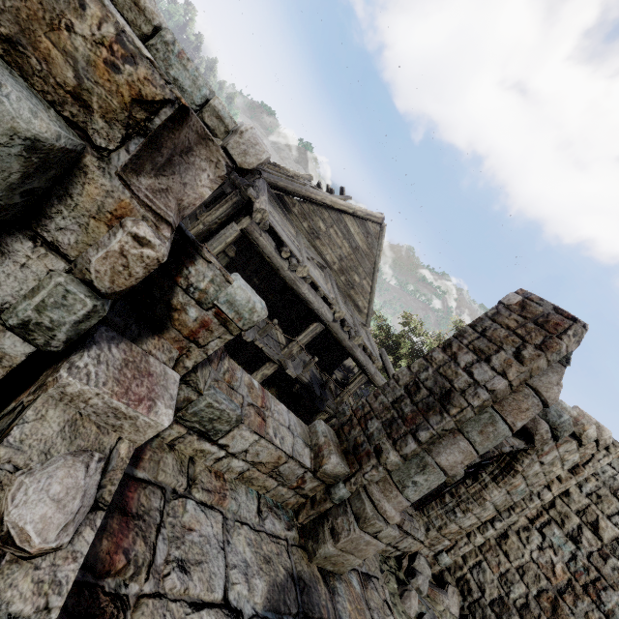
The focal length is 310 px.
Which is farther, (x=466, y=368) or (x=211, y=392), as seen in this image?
(x=466, y=368)

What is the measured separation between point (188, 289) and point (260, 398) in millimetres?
2381

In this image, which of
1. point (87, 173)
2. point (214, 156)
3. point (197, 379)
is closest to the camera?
point (87, 173)

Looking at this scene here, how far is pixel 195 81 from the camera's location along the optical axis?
2.75 m

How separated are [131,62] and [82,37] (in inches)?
6.8

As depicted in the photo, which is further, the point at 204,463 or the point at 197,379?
the point at 204,463

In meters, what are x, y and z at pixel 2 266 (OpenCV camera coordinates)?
(-1.53, -0.21, 1.54)

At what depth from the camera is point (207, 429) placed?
3775 mm

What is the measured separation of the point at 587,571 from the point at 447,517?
2.88m

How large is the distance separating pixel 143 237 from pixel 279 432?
3688mm

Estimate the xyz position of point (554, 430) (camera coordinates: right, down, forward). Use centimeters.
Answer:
(498, 247, 629)

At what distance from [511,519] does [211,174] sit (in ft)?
32.9

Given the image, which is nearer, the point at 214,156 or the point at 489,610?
the point at 214,156

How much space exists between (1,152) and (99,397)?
1397mm

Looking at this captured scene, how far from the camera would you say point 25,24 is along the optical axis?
1.18 metres

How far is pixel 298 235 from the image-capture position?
11055 millimetres

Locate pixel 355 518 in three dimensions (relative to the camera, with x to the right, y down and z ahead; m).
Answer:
(0.70, 3.19, 4.71)

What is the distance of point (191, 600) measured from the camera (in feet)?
9.31

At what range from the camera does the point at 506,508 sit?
7.83 meters

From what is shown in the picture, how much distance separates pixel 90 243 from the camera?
1.59 metres

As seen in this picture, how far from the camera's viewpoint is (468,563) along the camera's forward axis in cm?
777

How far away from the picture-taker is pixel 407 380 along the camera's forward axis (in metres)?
5.61

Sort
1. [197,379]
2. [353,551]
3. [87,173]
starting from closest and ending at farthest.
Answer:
[87,173], [197,379], [353,551]
